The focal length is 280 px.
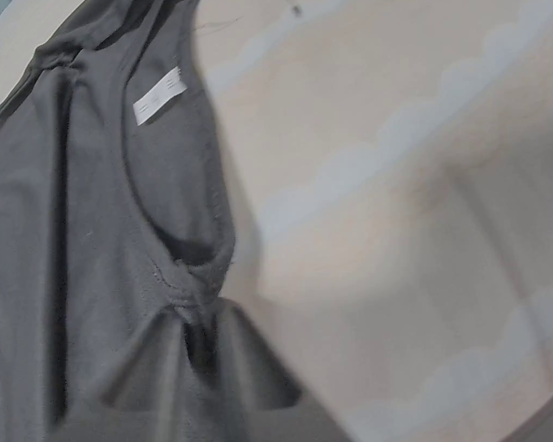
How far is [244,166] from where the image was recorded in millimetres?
109

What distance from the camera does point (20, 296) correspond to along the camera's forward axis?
0.12m

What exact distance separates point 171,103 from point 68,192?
3.45 inches

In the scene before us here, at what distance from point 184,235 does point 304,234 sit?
0.153 feet

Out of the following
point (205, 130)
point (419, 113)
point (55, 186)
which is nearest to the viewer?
point (419, 113)

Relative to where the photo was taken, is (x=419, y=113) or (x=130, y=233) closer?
(x=419, y=113)

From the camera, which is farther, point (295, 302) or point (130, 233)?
point (130, 233)

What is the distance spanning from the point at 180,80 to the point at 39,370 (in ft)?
0.56

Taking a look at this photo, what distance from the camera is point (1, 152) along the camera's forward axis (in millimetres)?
180

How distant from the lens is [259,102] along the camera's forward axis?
112mm

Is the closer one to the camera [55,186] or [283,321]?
[283,321]

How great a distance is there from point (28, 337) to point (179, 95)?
162mm

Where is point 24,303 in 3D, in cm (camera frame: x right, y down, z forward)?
(-14.2, 5.8, 12.2)

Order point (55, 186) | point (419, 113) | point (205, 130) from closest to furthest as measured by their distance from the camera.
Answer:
point (419, 113) < point (205, 130) < point (55, 186)

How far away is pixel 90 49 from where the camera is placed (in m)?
0.15

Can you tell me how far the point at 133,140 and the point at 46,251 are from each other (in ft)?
0.28

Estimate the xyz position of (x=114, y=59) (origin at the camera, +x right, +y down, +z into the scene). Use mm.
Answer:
(-107, -110, 148)

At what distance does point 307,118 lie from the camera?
105 millimetres

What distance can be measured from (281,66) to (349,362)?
0.11m

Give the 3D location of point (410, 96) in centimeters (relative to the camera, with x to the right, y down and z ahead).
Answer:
(5.1, -4.2, 9.6)

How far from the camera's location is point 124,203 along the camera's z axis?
0.399 feet

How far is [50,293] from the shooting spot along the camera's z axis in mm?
117

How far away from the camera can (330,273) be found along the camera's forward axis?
0.09 meters
